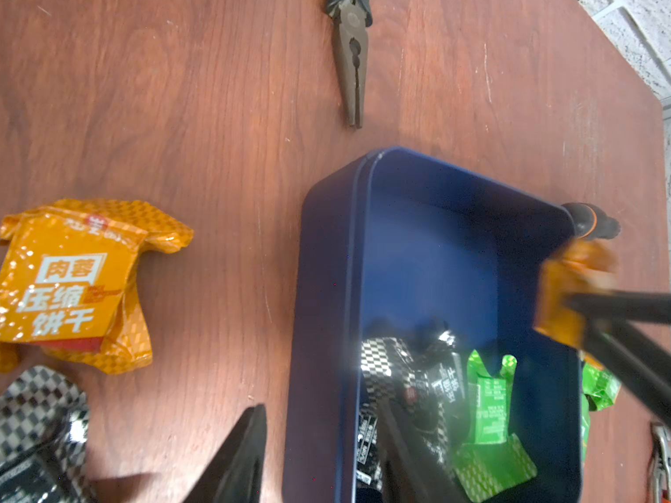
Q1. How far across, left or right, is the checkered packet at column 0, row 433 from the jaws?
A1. 10.7 cm left to line up with the checkered packet at column 0, row 433.

